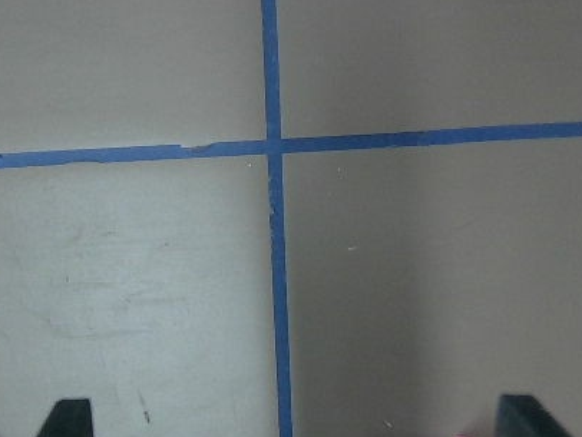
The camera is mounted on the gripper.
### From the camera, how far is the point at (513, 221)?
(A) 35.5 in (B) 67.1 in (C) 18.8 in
C

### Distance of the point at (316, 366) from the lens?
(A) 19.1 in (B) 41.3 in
A

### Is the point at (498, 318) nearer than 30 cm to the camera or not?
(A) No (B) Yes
A

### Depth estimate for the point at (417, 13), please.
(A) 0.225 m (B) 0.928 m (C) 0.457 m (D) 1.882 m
C

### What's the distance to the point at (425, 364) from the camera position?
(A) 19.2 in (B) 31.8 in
A

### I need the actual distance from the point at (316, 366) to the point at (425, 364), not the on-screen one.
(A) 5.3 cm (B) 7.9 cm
B

